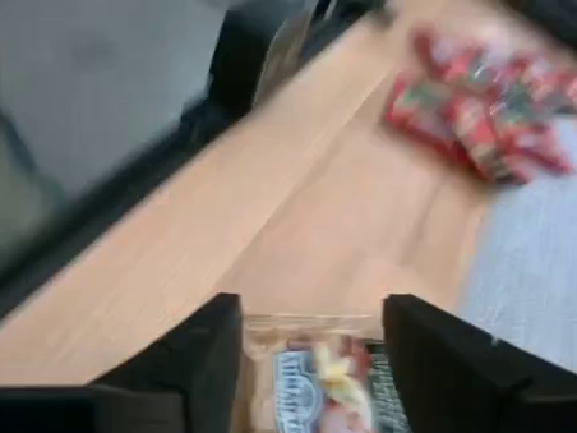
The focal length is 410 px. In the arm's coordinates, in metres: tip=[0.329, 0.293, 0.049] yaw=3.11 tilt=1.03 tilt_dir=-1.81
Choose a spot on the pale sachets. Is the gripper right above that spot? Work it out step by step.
Pale sachets: pixel (324, 397)
Where the gripper would land: (261, 356)
Gap right in the image ≈ 0.023 m
Gap up in the image ≈ -0.012 m
Image right, in the arm's axes = (cos(yaw), sin(yaw)) = (cos(3.11), sin(3.11)) = (-1.000, 0.032)
Image up, in the arm's axes = (-sin(yaw), cos(yaw)) = (-0.032, -1.000)
Move = gap right · image right + gap up · image up = 0.023 · (-1.000, 0.032) + (-0.012) · (-0.032, -1.000) = (-0.023, 0.013) m
Target = tip + move = (0.329, 0.293) + (-0.023, 0.013) = (0.306, 0.306) m
Distance to move = √((-0.023)² + 0.013²) = 0.026 m
Lined up (within 0.02 m)? 0.026 ≥ 0.02, so no
